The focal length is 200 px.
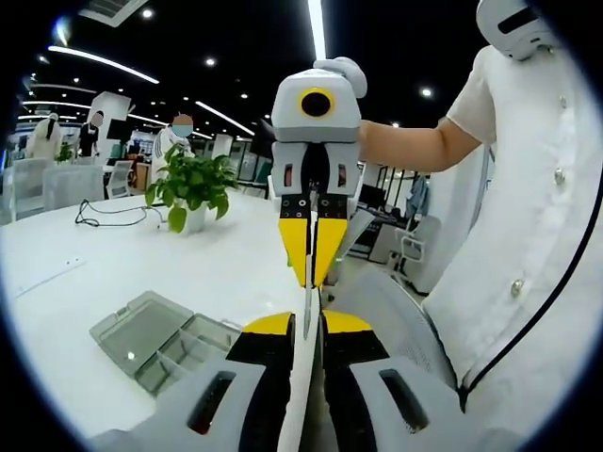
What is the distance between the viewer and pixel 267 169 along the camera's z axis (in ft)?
6.656

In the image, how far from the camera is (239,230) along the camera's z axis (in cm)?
83.5

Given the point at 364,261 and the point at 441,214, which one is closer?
the point at 441,214

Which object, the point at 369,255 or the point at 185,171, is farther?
the point at 369,255

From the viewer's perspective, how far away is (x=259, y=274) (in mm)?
517

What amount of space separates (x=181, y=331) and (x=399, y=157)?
424mm

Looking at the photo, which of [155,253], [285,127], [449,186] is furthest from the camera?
[449,186]

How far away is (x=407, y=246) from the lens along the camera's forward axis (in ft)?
7.820

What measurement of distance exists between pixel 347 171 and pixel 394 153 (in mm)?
176

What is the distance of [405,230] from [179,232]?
9.020 ft

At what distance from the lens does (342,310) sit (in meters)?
0.353

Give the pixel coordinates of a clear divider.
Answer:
(308,305)

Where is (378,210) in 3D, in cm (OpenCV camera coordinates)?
(127.9, -25.2, 331.9)

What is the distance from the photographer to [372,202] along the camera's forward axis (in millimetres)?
3402

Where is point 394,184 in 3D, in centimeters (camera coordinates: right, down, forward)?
(234.3, -107.5, 479.4)

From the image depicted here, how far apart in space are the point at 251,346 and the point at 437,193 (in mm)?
2857

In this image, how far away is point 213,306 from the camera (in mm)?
338

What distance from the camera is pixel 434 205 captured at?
224.9 cm
